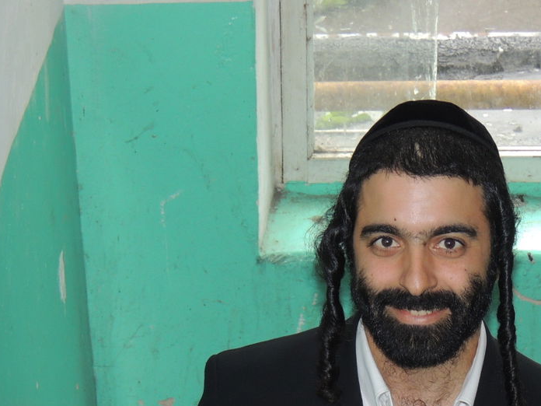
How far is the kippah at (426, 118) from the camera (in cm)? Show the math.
Edge pixels: (355, 148), (498, 153)
Real size: about 15.3 cm
Size in the image = sqrt((498 - 355)^2 + (153 - 148)^2) = 143 px
Focal length: about 1880 px
Distance = focal length * real size / size in the image = 1880 * 15.3 / 143 = 201.1 cm
